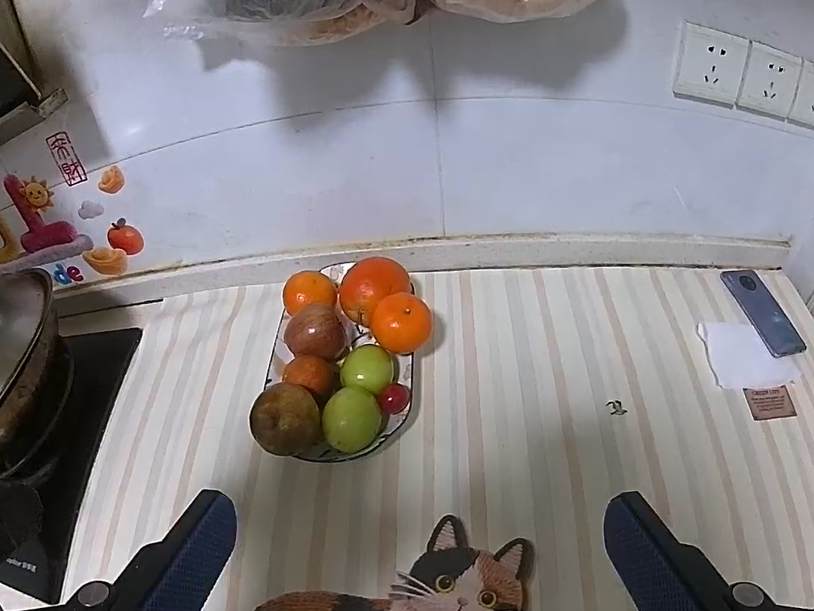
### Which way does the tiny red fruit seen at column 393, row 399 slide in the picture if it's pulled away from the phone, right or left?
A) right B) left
B)

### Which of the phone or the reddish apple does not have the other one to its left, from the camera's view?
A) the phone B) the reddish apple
B)

